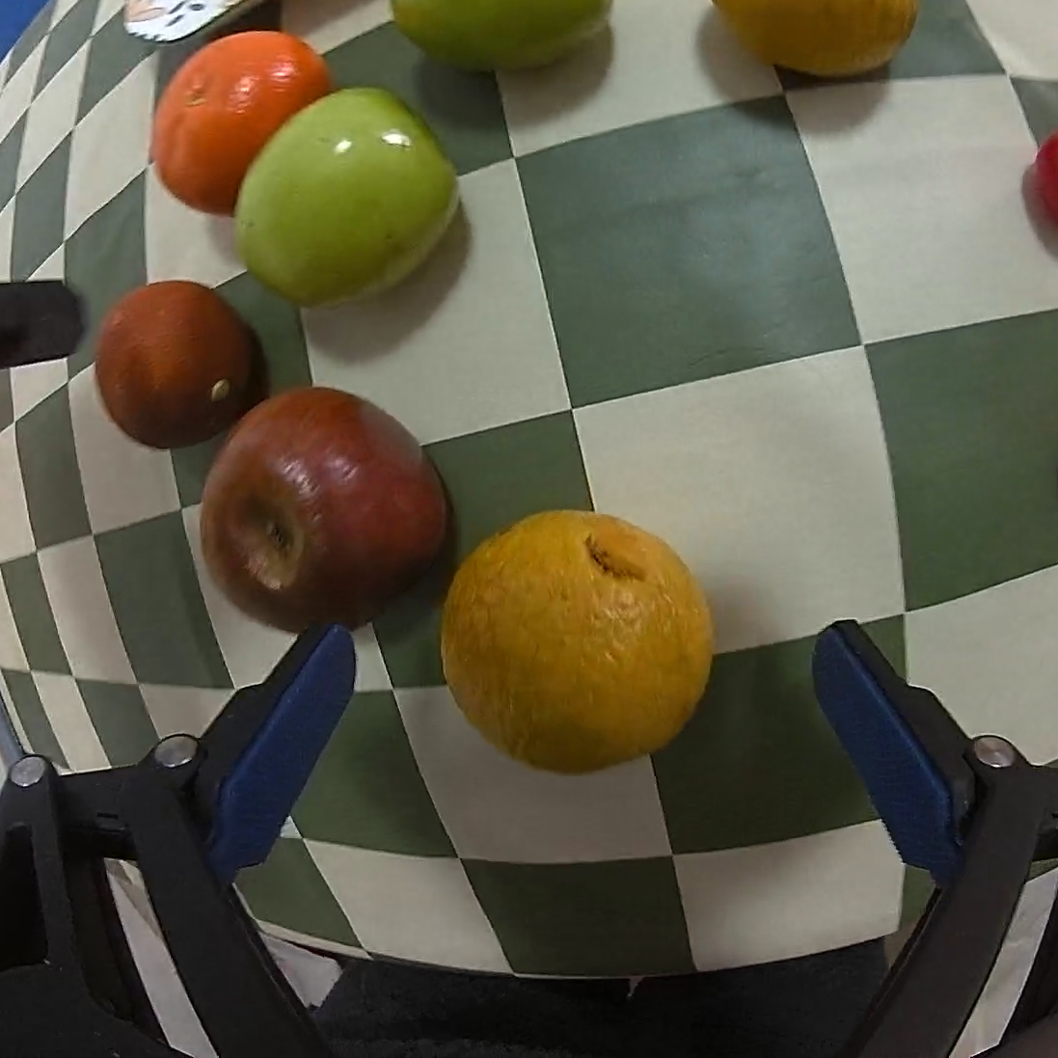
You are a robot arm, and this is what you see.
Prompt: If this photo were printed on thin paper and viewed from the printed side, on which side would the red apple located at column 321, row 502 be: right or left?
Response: Left.

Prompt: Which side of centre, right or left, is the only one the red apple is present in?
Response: Left.

